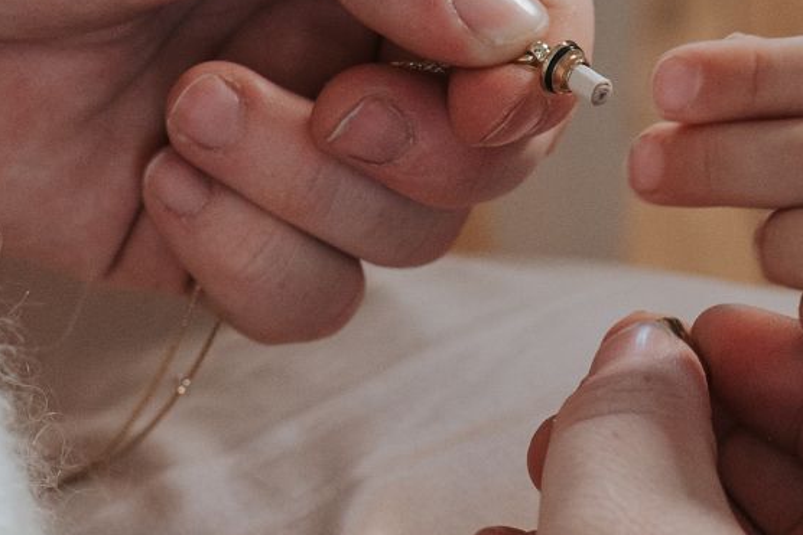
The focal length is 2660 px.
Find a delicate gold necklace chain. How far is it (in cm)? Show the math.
Position in the image: (146, 398)
Edges: (64, 489), (213, 317)
Size in pixels = √((213 - 64)² + (489 - 317)²) = 228 px
Physical size ≈ 3.5 cm
Depth = focal length · physical size / size in pixels = 2660 · 3.5 / 228 = 40.8 cm
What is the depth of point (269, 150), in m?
0.403
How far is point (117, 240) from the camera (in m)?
0.427
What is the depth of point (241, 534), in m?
0.389
